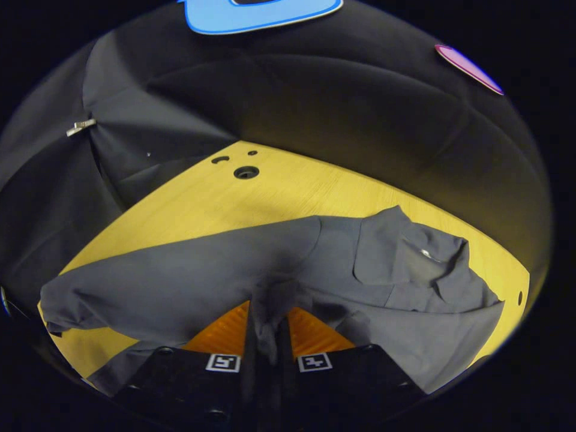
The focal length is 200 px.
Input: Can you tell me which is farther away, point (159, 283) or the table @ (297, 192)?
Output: The table @ (297, 192).
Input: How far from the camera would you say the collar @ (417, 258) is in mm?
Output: Approximately 235mm.
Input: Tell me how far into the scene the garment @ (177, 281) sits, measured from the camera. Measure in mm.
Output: Approximately 198mm.
